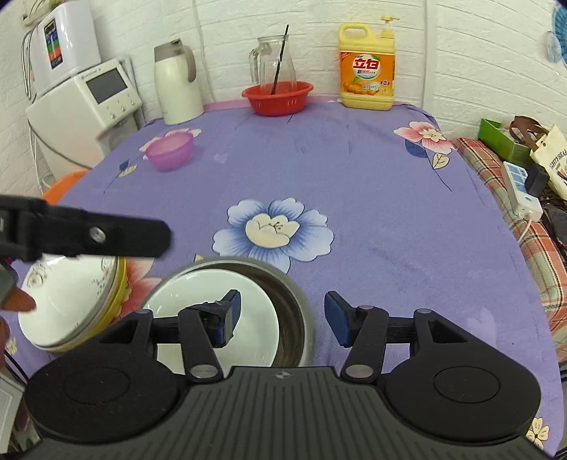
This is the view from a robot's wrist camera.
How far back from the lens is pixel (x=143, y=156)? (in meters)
I'd say 0.53 meters.

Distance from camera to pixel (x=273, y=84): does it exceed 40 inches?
No

